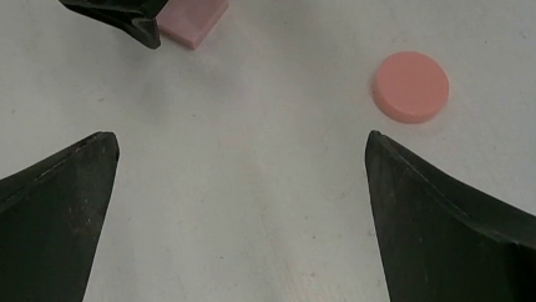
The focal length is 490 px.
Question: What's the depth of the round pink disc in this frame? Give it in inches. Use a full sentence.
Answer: The camera depth at the round pink disc is 14.3 inches.

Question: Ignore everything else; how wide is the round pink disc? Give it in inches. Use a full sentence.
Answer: The span of the round pink disc from edge to edge is 2.2 inches.

